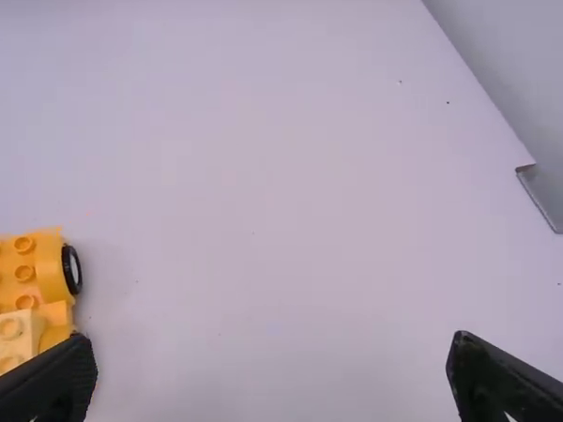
The fingertips would draw level with the separate yellow block located at column 2, row 341 after a forward move of 4.4 centimetres.
To grasp the separate yellow block located at column 2, row 341, the jaws have to slide left.
